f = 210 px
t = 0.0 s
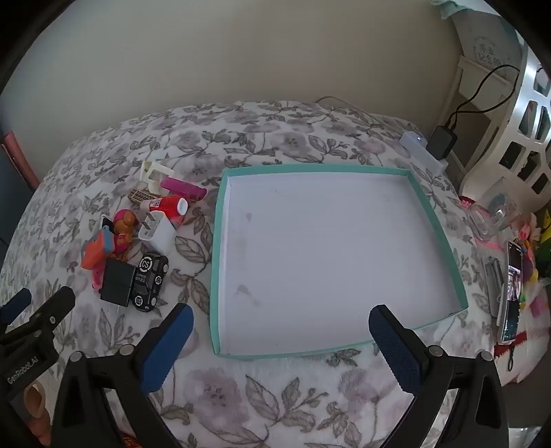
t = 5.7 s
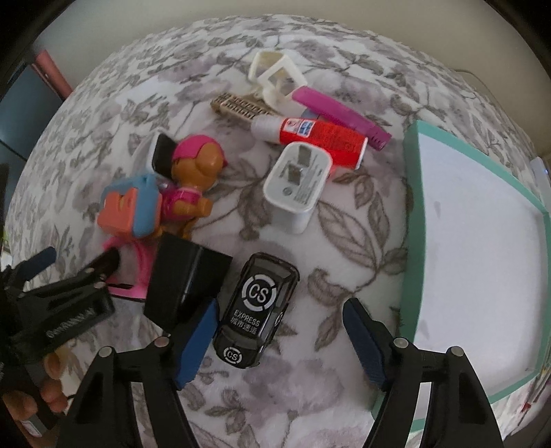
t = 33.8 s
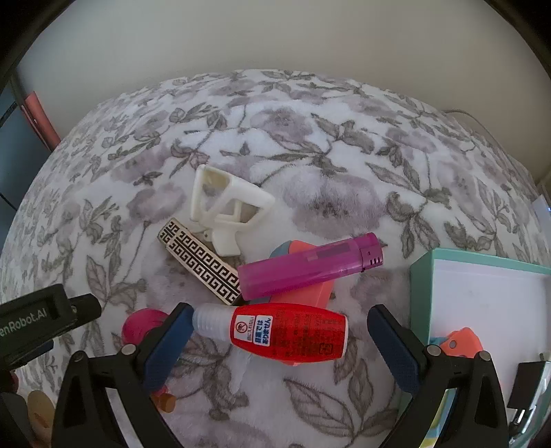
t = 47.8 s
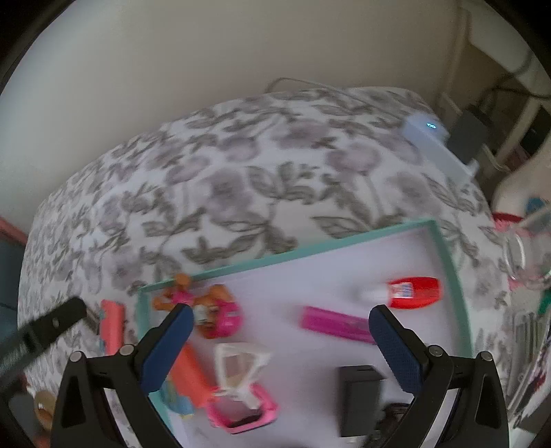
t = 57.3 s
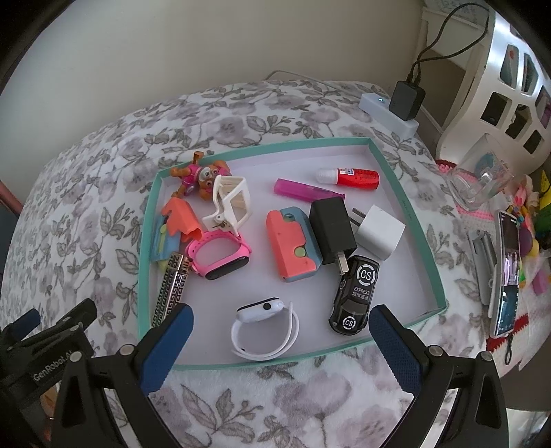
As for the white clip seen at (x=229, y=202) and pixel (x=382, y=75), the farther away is pixel (x=382, y=75).
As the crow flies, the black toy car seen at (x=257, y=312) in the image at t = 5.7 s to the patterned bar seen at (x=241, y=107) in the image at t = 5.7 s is 16 centimeters.
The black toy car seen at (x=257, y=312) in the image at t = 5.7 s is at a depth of 11 centimeters.
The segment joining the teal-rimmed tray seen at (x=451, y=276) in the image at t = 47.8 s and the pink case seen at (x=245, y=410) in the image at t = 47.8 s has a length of 22 centimeters.
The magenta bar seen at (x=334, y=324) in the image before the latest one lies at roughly 16 centimeters from the camera.
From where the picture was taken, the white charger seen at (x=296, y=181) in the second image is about 10 centimeters away.
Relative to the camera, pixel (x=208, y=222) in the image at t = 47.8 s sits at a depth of 22 centimeters.
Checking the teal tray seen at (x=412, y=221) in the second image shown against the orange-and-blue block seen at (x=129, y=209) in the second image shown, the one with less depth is the orange-and-blue block.
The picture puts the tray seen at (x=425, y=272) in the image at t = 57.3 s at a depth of 18 centimeters.
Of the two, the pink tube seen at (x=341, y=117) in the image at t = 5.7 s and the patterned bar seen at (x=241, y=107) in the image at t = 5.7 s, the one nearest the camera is the pink tube.
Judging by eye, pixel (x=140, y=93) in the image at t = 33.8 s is 33 centimeters from the camera.
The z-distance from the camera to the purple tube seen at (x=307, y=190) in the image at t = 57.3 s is 23 centimeters.
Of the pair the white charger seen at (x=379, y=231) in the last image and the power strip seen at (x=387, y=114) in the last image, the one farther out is the power strip.
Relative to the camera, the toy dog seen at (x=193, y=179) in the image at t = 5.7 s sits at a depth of 12 centimeters.
